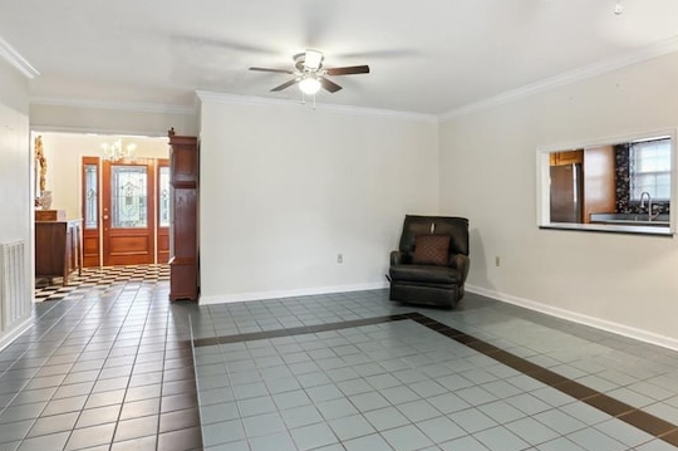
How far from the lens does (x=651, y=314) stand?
3552mm

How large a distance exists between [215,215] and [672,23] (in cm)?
475

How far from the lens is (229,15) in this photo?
2892 mm

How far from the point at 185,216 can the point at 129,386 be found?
2.82 metres

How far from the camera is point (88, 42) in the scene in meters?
3.40

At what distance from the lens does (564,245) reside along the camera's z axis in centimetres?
430

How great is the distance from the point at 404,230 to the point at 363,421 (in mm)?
3453

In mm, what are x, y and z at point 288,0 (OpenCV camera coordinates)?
(-335, -1492, 2661)

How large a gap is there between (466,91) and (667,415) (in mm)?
3681

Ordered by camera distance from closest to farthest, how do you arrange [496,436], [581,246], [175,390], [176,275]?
[496,436] < [175,390] < [581,246] < [176,275]

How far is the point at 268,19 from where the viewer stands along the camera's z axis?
2.95m

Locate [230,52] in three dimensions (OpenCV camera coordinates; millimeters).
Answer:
(-962, -1543, 3592)

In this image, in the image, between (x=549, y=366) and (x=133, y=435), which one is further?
(x=549, y=366)

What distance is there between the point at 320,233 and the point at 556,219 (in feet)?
10.7

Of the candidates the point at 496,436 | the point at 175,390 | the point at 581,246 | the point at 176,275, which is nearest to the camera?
the point at 496,436

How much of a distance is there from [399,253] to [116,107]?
14.0 feet

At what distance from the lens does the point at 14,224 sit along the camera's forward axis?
153 inches

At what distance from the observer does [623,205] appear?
6192 millimetres

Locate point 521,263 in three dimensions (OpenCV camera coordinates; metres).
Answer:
(2.18, 0.44, 4.84)

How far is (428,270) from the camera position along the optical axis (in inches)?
184

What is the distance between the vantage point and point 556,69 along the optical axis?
402 centimetres

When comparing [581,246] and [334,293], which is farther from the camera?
[334,293]

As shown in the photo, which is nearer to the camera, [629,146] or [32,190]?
[32,190]
